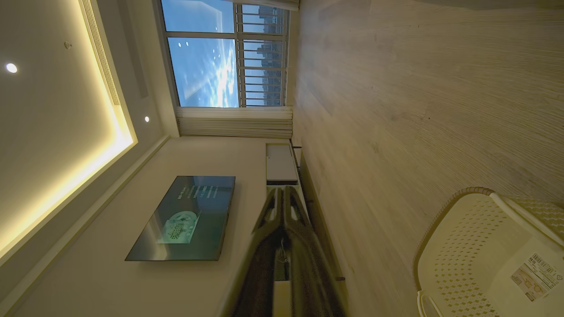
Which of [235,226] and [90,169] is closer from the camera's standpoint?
[235,226]

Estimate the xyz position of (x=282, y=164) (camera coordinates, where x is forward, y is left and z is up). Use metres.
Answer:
(2.535, -0.014, -0.063)

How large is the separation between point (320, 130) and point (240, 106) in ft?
8.74

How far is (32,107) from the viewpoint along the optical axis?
2.20m

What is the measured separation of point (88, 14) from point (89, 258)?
2996 mm

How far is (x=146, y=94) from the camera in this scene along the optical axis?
380.3 centimetres

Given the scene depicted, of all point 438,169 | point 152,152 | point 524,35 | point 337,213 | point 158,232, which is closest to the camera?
point 524,35

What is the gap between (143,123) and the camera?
3695 millimetres

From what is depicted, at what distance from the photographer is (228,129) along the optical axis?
160.75 inches

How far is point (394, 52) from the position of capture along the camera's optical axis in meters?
0.87

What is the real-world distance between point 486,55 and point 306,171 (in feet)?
7.49

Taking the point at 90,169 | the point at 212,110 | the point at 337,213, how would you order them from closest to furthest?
the point at 337,213, the point at 90,169, the point at 212,110

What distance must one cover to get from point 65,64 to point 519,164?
3965 millimetres

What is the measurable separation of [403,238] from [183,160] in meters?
3.17

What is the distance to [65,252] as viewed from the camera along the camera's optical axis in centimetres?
188.8

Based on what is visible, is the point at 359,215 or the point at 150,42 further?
the point at 150,42

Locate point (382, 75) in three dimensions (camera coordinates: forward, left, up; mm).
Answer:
(965, -444, 367)

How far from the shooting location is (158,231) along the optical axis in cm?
196.3

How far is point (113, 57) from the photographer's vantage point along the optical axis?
3116 mm

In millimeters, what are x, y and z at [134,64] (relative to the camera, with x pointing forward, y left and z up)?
(3548, 2405, 1539)

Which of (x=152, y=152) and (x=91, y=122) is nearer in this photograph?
(x=91, y=122)

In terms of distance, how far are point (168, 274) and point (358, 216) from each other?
59.53 inches

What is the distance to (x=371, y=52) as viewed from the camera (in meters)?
1.07
